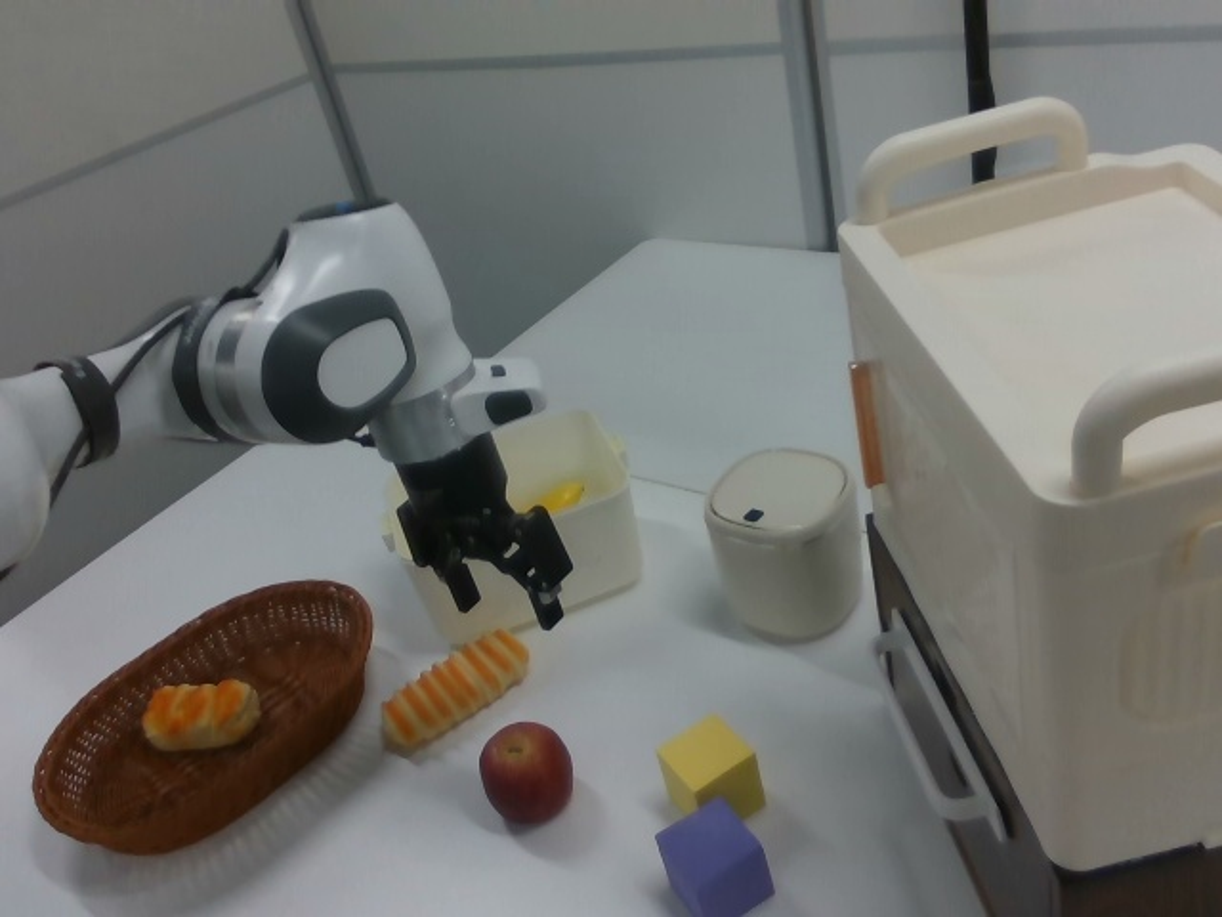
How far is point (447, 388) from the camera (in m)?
0.798
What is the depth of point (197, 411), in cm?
74.5
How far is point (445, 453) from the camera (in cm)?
82.6
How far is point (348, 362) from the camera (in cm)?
71.3
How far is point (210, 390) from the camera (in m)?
0.725
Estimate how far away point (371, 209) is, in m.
0.747
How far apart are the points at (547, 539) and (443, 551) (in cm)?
9.7
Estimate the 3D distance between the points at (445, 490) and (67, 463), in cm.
24.8
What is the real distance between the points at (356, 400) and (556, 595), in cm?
24.4
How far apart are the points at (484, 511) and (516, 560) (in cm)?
4.9
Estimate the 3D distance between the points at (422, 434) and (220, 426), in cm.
13.4
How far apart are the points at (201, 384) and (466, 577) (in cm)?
29.5
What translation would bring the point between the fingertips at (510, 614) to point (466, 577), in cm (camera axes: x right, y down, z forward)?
-3.8, -2.7, 2.0
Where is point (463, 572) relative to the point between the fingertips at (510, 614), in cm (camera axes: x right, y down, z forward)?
-4.0, -3.2, 1.6
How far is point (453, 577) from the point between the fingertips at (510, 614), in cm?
5.5
